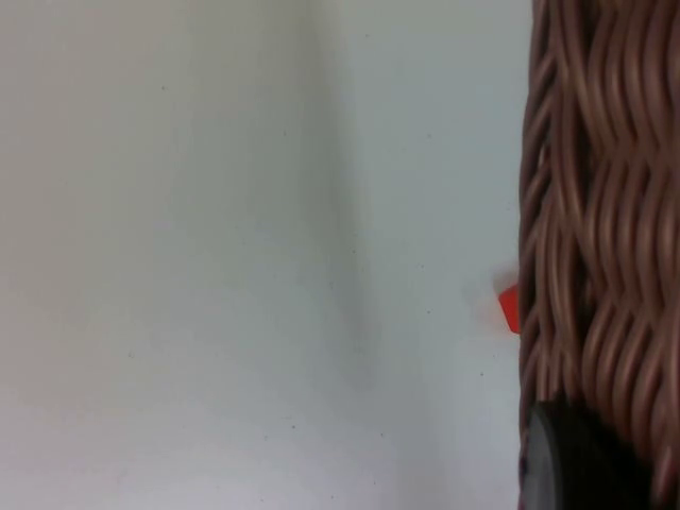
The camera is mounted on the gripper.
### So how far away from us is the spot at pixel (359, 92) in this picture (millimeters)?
About 387 mm from the camera.

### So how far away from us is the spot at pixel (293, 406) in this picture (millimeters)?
About 352 mm from the camera.

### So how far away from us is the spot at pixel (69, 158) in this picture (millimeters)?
About 304 mm from the camera.

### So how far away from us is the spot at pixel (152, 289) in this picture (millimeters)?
About 318 mm from the camera.

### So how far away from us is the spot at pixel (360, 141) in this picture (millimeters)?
About 385 mm from the camera.

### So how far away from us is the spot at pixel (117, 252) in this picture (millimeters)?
About 312 mm from the camera.

